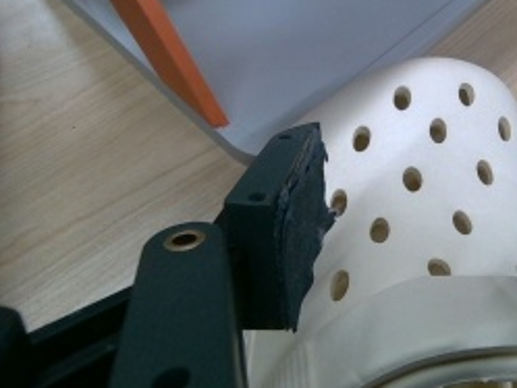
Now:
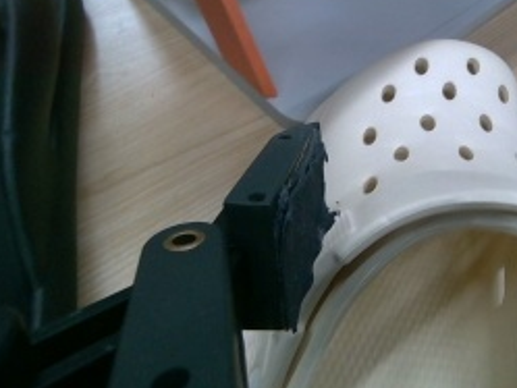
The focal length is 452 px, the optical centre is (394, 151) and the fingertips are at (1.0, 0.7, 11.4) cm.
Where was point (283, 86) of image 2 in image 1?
[234, 111]
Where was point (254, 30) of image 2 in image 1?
[189, 41]
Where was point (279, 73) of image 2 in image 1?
[228, 95]
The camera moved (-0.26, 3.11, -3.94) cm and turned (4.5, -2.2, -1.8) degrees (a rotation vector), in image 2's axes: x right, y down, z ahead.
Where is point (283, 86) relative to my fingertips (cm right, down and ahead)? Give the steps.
Match in image 1: (234, 111)
Lens distortion: small
Without the rotation = (234, 111) rotated by (-4.5, 2.2, 1.8) degrees = (255, 142)
Disparity in y = 142 − 86 = 56 px
Pixels from centre = 142 − 151 = -9 px
Depth = (focal length × move down − pixels from centre × move ahead) ÷ disparity = (452 × 3.11 − (-9) × (-3.94)) ÷ 56 = (1405.72 − 35.46) ÷ 56 = 1370.26 ÷ 56 = 24.5 cm
Right of the camera = (x − centre x) × depth ÷ focal length = (283 − 394) × 24.5 ÷ 452 = -6.0 cm
Down from the camera = (y − centre y) × depth ÷ focal length = (86 − 151) × 24.5 ÷ 452 = -3.5 cm
Offset = (right, down, depth) − fingertips = (-6.0, -3.5, 24.5) − (1.0, 0.7, 11.4) = (-7.0, -4.2, 13.1) cm
Would closing now pinch that exact spot? no
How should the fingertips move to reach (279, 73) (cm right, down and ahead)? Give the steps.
Match in image 1: (228, 95)
Lens distortion: small
Without the rotation = (228, 95) rotated by (-4.5, 2.2, 1.8) degrees = (250, 126)
Disparity in y = 126 − 73 = 53 px
Pixels from centre = 126 − 151 = -25 px
Depth = (focal length × move down − pixels from centre × move ahead) ÷ disparity = (452 × 3.11 − (-25) × (-3.94)) ÷ 53 = (1405.72 − 98.5) ÷ 53 = 1307.22 ÷ 53 = 24.7 cm
Right of the camera = (x − centre x) × depth ÷ focal length = (279 − 394) × 24.7 ÷ 452 = -6.3 cm
Down from the camera = (y − centre y) × depth ÷ focal length = (73 − 151) × 24.7 ÷ 452 = -4.3 cm
Offset = (right, down, depth) − fingertips = (-6.3, -4.3, 24.7) − (1.0, 0.7, 11.4) = (-7.3, -5.0, 13.3) cm
Would closing now pinch that exact spot? no
